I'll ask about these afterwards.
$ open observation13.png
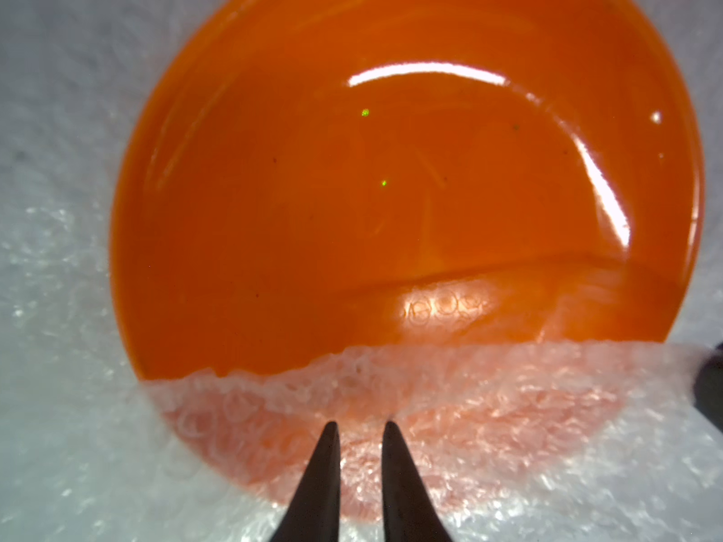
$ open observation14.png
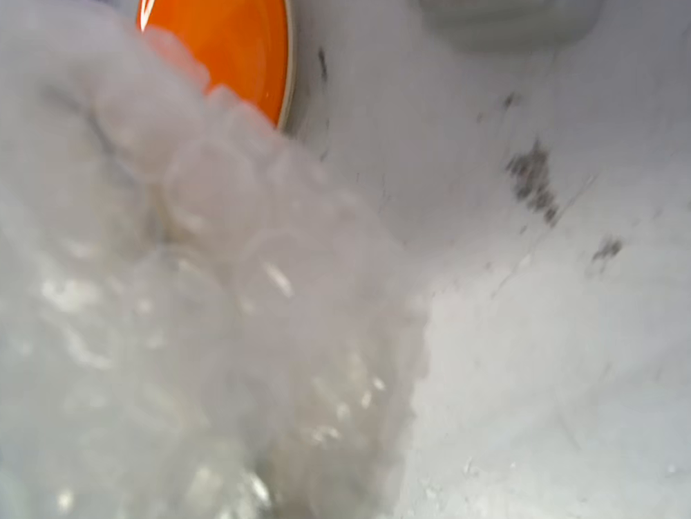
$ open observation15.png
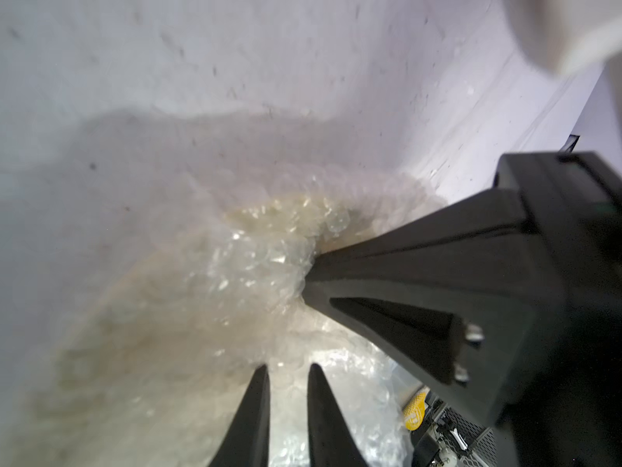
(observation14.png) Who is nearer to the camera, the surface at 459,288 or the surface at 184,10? The surface at 459,288.
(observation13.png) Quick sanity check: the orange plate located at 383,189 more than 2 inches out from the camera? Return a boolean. True
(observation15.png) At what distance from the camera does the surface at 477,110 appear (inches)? 6.5 inches.
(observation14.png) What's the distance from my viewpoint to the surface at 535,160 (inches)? 7.2 inches.
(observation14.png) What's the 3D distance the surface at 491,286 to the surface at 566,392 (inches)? 1.8 inches.
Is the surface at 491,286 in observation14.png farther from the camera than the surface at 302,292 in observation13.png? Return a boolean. True
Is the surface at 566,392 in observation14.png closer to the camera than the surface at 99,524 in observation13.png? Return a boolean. False
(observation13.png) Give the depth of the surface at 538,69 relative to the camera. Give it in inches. 3.3 inches.
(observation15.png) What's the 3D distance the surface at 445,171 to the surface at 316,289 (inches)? 4.8 inches.
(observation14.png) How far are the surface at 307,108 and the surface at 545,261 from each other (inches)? 5.4 inches.
